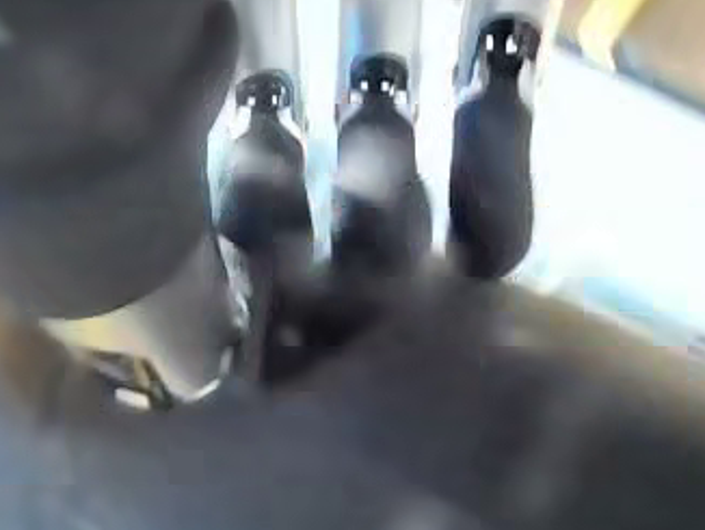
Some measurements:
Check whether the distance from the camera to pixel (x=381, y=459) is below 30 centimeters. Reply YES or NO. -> YES
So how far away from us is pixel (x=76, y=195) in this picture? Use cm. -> 6.4 centimeters
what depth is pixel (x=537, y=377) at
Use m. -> 0.112 meters
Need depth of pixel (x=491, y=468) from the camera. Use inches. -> 4.4 inches
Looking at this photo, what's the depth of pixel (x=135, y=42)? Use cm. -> 5.5 centimeters
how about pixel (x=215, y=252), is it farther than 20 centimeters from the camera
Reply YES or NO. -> NO
